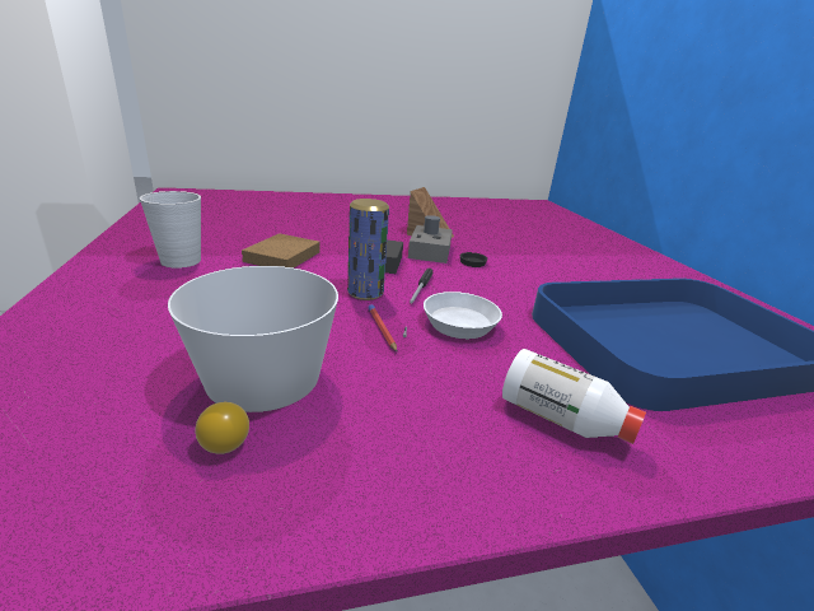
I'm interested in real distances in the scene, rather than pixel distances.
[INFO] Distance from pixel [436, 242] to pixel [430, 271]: 93 mm
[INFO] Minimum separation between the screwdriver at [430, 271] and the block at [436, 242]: 63 mm
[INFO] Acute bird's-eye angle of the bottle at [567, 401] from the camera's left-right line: 36 degrees
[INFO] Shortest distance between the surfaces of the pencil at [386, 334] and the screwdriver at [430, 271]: 52 mm
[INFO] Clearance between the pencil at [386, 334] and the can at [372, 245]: 26 mm
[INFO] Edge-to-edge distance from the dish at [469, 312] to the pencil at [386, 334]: 54 mm
